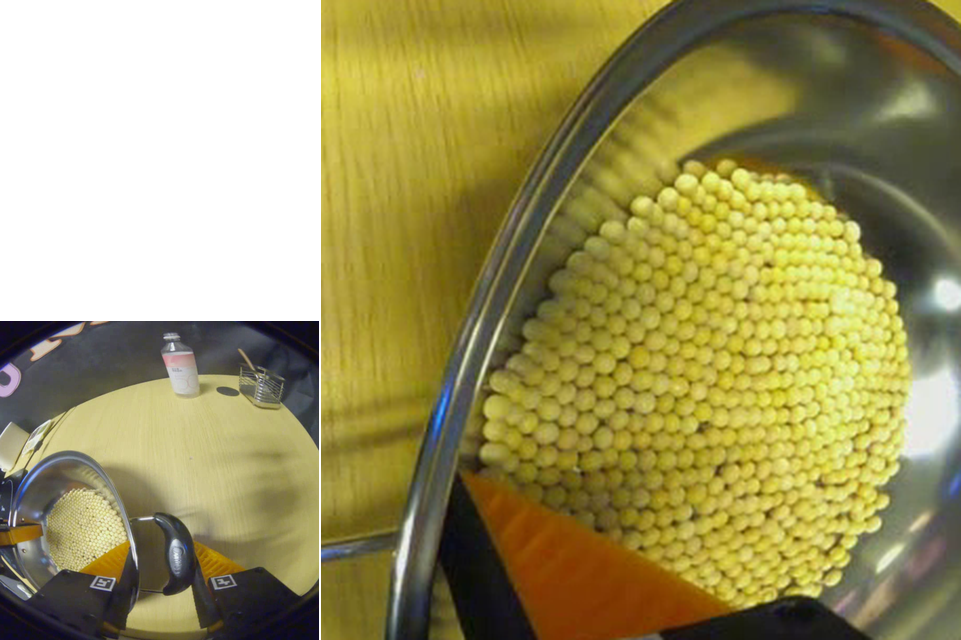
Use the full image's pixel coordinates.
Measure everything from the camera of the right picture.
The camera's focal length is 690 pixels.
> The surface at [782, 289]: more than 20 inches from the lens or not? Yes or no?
no
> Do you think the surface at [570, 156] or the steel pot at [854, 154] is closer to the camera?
the surface at [570, 156]
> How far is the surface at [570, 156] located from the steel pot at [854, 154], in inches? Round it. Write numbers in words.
five inches
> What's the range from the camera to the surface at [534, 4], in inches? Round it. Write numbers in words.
eight inches
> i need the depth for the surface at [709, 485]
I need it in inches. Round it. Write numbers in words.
eight inches
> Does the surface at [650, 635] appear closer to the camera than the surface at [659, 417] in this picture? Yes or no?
yes
